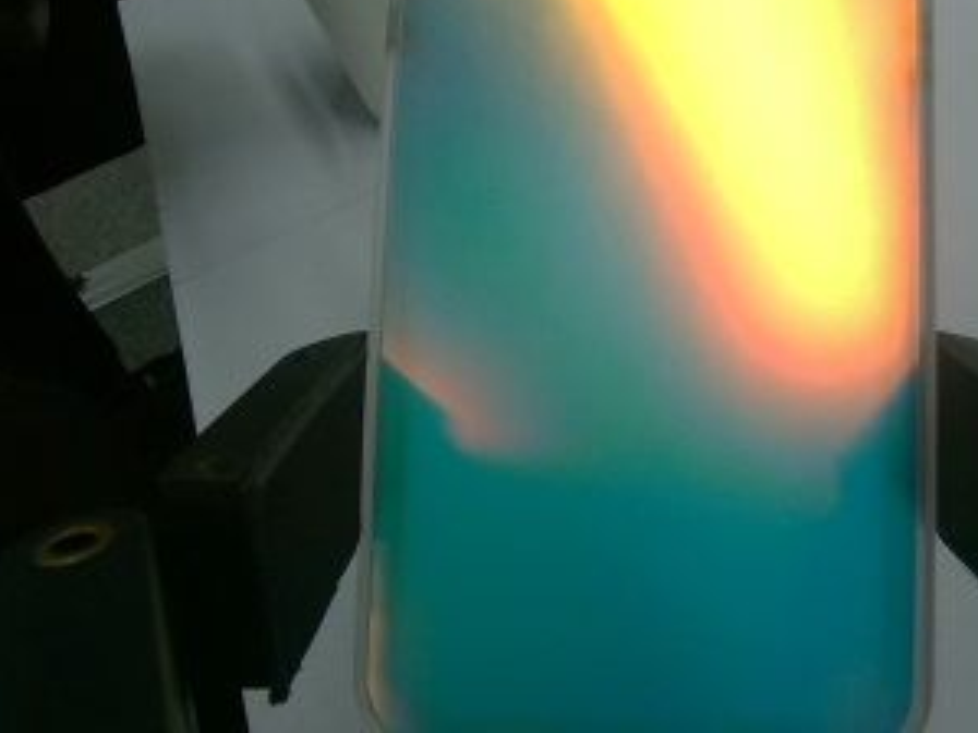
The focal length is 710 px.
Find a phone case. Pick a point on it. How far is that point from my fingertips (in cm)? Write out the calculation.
Where the fingertips would meet: at (633, 394), depth ≈ 11.2 cm
Phone case: at (649, 499), depth ≈ 7.9 cm
Ahead = object depth - fingertip depth = 7.9 - 11.2 = -3.3 cm
Right of the fingertips ≈ -0.1 cm
Down from the fingertips ≈ 0.9 cm
Distance = √(ahead² + right² + down²) = √((-3.3)² + (-0.1)² + 0.9²) = 3.4 cm
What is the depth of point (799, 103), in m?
0.08
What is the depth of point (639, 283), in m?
0.08
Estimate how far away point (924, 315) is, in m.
0.08
